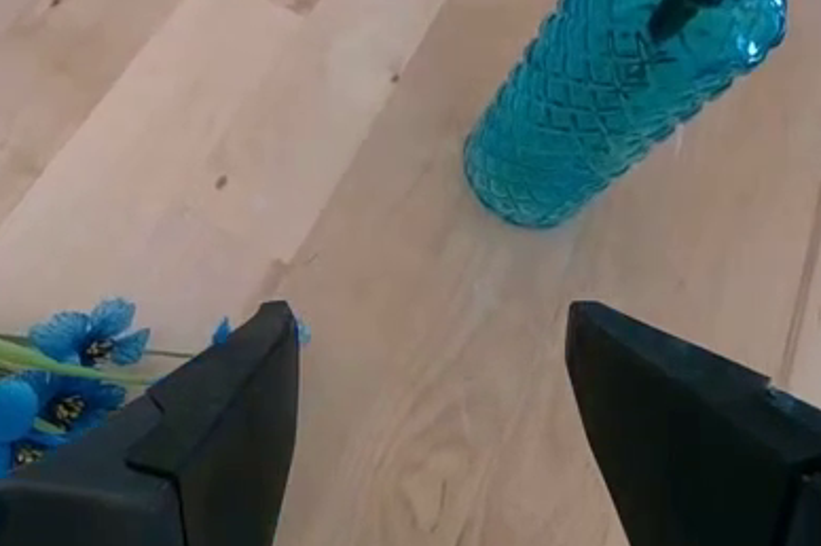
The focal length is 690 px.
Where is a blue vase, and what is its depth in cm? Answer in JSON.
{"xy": [665, 24], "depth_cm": 17.2}
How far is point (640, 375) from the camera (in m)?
0.08
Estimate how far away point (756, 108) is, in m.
0.32
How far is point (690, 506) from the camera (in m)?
0.07
